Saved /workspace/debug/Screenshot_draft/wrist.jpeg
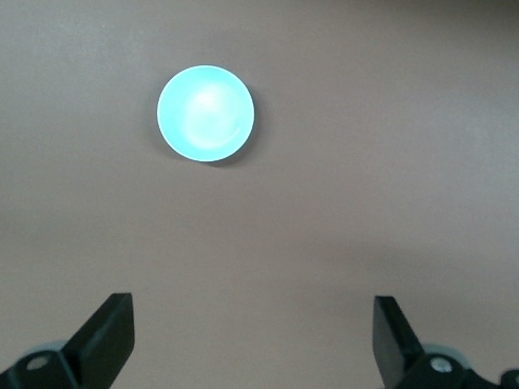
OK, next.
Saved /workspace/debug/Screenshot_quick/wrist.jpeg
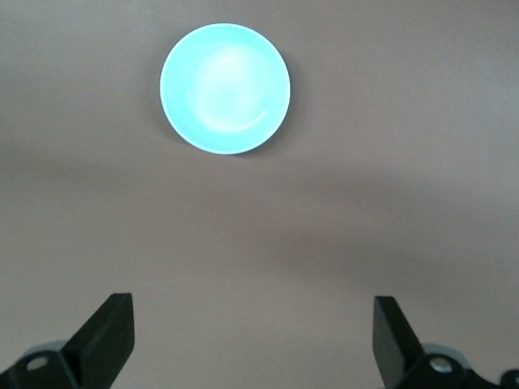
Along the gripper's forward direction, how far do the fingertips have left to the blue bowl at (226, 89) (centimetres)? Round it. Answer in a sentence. Looking down the gripper's axis, the fingertips are behind the blue bowl at (226, 89) by 26 cm.
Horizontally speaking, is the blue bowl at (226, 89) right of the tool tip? Nope
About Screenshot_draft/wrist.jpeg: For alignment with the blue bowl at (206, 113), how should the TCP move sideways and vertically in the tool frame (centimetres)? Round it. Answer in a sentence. Aiming the tool tip at the blue bowl at (206, 113) without moving forward requires 9 cm to the left and 7 cm up.
